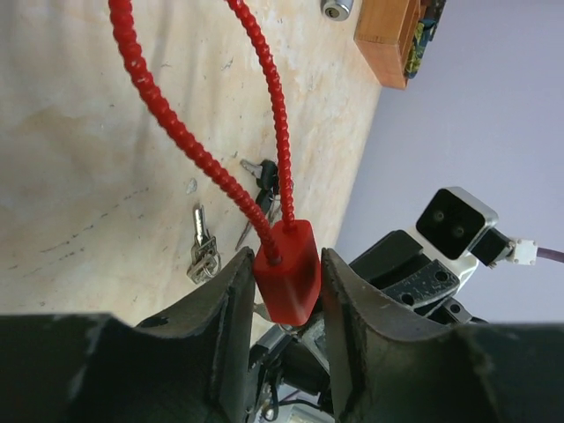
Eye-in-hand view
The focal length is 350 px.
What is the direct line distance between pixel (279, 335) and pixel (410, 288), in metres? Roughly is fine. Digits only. 0.30
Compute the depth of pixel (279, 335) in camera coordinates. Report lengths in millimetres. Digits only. 471
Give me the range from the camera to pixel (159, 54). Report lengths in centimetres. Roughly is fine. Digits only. 13
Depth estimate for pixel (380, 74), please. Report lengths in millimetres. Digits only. 573
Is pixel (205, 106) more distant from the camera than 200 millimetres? no
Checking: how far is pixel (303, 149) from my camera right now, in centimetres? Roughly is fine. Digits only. 34
